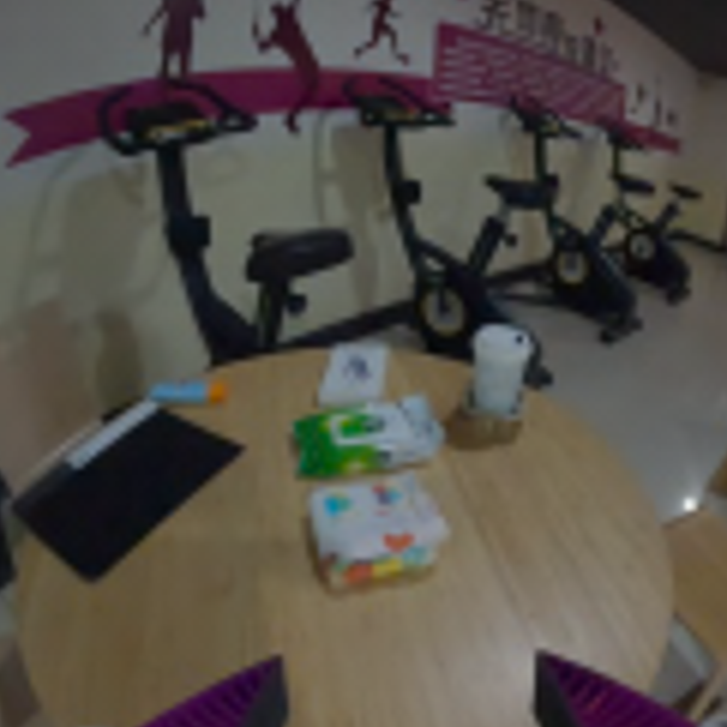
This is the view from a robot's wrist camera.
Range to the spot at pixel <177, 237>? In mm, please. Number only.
1663

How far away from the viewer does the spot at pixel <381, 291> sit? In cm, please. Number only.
307.1

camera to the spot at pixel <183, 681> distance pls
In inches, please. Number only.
17.4

